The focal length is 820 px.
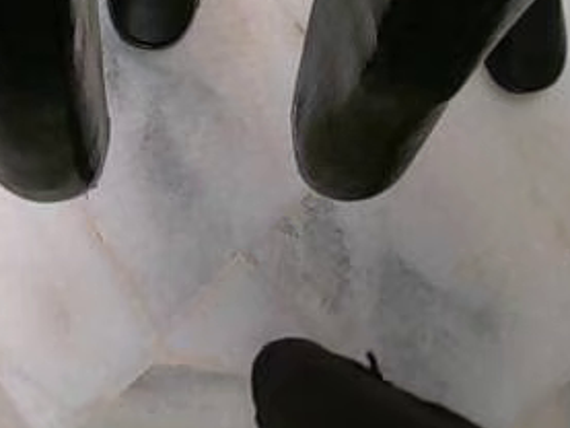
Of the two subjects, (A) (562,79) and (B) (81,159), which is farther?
(A) (562,79)

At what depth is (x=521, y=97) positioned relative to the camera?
2.219ft

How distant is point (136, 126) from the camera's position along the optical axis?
1.985ft

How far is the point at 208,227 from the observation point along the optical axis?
0.622 meters

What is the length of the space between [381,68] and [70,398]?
581mm

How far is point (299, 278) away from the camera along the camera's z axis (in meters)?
0.641

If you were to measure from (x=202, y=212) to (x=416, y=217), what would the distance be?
0.557 feet

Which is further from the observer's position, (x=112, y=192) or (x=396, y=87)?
(x=112, y=192)

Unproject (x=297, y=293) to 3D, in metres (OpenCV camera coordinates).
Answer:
(0.008, 0.061, 0.641)

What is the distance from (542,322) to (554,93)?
0.603ft

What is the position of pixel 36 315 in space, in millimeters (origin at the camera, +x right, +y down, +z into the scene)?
(-188, 76, 599)

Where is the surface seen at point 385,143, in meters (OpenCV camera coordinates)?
(0.010, -0.007, 0.088)

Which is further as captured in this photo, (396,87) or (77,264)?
(77,264)

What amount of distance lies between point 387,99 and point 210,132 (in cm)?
54.6

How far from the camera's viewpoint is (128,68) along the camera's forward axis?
0.600m

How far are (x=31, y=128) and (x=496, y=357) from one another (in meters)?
0.650

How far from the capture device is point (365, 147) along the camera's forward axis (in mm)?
90

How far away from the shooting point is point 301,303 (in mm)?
643

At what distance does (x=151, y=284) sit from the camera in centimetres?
61.5

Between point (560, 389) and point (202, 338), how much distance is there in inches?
11.86

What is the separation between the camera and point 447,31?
7.0cm
